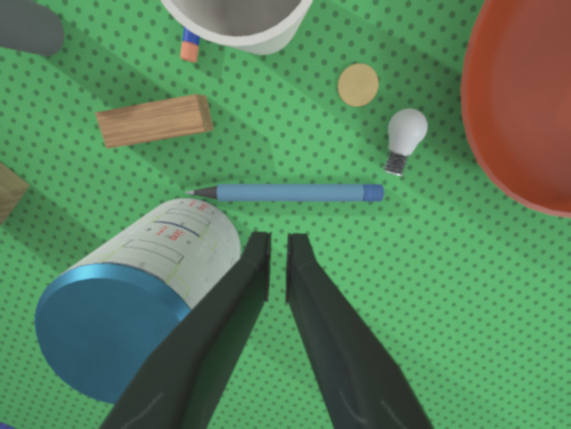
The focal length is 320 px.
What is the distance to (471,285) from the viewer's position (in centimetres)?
24.6

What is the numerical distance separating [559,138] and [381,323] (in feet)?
0.577

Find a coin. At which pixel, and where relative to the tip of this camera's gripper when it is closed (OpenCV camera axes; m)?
(358, 85), offset (0.049, -0.099, 0.062)

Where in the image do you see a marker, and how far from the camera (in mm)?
[293, 192], 217 mm

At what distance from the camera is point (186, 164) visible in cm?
22.5

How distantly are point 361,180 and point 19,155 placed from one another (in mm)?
240

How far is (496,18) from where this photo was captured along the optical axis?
0.177 m

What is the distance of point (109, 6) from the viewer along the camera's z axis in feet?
0.646

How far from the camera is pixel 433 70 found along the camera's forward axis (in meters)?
0.201

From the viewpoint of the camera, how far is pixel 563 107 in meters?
0.202

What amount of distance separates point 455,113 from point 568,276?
153mm

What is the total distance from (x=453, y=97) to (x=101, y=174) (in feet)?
0.795

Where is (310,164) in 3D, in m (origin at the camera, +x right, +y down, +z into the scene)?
(0.017, -0.034, 0.222)

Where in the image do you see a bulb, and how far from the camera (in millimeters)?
[403,138], 195 millimeters

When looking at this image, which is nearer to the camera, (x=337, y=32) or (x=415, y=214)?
(x=337, y=32)

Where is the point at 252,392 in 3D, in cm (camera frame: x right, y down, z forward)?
(-2.9, 15.7, 28.6)

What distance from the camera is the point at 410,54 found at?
0.199 meters

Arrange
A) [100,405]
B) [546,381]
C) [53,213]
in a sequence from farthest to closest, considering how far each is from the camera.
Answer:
1. [100,405]
2. [546,381]
3. [53,213]

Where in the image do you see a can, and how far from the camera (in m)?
(132, 295), 0.131 m

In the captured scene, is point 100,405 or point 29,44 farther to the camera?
point 100,405

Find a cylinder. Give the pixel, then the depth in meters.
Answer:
[29,28], 0.176 meters

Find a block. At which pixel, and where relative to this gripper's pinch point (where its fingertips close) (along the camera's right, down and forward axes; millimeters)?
(155, 121), offset (-75, -74, 53)

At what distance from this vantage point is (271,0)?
0.621 feet
